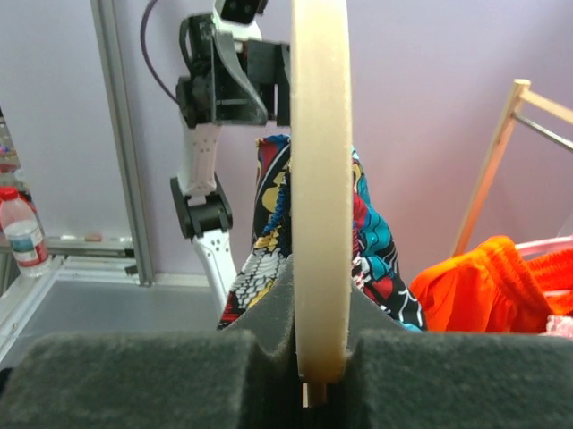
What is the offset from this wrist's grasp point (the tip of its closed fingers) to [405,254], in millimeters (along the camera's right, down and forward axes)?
(300, 87, 845)

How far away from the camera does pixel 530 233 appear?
3.125ft

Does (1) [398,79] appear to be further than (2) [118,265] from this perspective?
No

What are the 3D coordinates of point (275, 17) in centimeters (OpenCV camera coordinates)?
(-1.9, -35.8, 71.1)

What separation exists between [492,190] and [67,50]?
0.979m

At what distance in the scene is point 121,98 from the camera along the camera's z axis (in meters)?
0.714

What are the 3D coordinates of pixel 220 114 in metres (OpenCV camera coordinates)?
(-0.071, -0.109, 0.436)

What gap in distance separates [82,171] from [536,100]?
0.999 metres

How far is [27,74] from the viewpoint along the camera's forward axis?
0.874 meters

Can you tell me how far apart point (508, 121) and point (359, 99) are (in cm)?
30.3

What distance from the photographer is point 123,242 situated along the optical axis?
3.759 ft

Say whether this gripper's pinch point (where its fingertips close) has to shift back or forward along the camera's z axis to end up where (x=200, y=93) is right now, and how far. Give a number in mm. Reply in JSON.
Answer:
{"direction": "forward", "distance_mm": 383}

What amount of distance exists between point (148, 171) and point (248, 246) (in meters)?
0.295

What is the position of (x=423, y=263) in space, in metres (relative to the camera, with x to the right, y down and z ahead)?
(0.366, 0.131, 1.012)

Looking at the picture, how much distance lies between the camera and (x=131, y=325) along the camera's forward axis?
871 mm

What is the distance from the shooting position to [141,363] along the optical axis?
0.109 feet

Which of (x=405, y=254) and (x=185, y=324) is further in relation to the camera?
(x=405, y=254)

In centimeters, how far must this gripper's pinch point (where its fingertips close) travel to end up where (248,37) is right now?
39.4

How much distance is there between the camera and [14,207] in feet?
2.909

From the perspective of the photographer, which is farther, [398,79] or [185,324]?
[185,324]

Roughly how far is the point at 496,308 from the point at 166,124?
664 millimetres

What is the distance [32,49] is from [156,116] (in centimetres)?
31.2

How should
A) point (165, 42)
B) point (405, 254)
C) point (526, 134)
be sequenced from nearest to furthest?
point (165, 42) < point (526, 134) < point (405, 254)

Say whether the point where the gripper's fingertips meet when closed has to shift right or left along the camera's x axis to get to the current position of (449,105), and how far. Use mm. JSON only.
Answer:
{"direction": "right", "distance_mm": 325}

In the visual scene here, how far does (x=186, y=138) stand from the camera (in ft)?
2.137

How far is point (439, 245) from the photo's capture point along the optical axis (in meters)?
0.978

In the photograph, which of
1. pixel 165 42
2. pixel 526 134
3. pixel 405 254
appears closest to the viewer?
pixel 165 42
